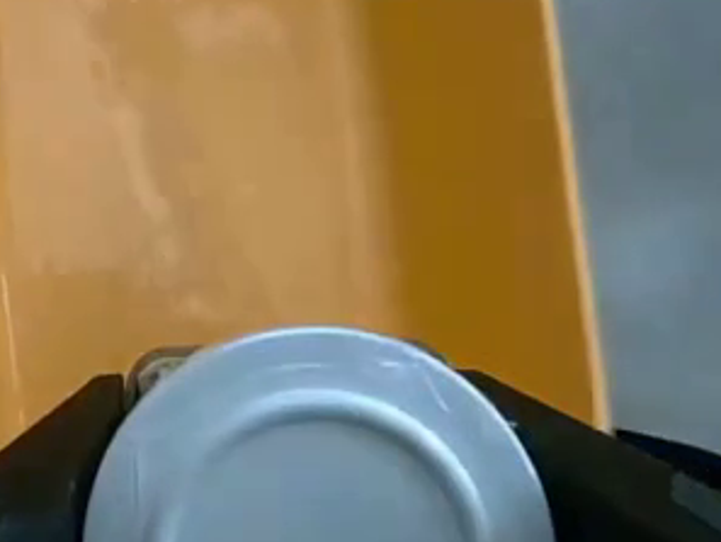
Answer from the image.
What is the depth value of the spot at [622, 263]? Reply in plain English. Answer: I'd say 0.821 m.
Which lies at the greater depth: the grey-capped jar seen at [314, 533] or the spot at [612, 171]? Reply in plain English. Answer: The spot at [612, 171], it's more distant.
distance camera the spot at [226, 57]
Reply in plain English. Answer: The spot at [226, 57] sits about 0.239 m away.
